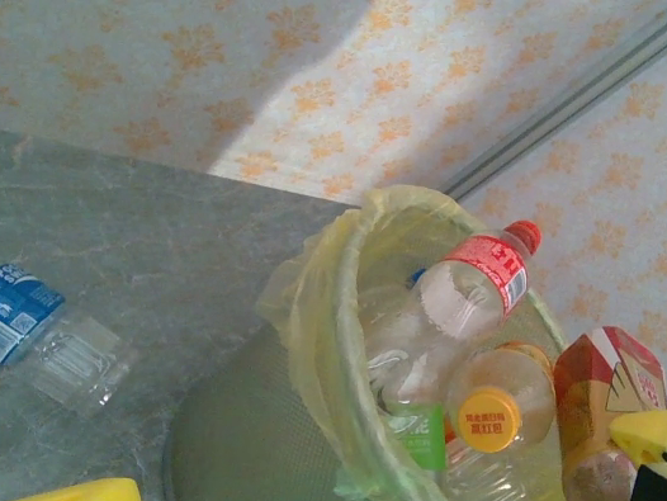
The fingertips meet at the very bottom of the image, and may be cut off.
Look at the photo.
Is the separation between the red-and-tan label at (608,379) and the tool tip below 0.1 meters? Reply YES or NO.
NO.
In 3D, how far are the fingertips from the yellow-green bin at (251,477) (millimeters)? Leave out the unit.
263
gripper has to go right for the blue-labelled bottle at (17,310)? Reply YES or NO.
NO.
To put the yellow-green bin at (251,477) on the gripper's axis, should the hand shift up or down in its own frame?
down
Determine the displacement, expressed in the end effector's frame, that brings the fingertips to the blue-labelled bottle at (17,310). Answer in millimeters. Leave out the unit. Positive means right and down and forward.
[-259, 82, 239]
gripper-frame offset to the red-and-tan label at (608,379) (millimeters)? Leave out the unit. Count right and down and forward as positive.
[138, 103, 188]
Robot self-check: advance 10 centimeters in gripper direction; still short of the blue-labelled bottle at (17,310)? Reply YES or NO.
YES.
